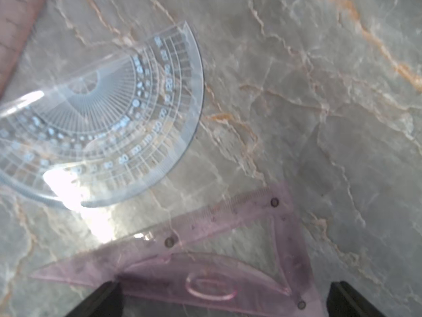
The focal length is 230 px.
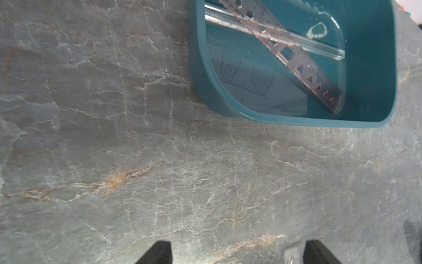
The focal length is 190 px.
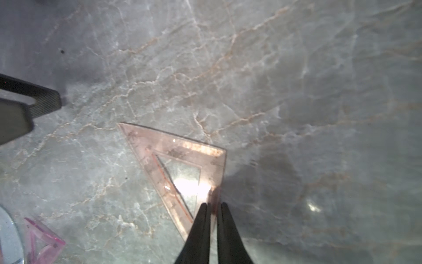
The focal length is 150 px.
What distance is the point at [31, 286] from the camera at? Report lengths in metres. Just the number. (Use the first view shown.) 0.098
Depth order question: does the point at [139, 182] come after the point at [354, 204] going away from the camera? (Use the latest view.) Yes
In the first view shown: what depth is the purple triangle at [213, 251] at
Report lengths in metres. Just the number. 0.104
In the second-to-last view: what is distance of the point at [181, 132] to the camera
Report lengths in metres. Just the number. 0.177
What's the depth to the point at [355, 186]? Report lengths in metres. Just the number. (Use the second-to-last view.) 0.265
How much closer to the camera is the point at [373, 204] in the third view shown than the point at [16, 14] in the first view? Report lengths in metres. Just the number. 0.029
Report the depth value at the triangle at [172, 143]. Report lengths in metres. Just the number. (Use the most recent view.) 0.105
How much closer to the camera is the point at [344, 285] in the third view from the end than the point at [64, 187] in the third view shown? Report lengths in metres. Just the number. 0.064
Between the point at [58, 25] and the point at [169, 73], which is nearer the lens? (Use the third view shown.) point at [169, 73]
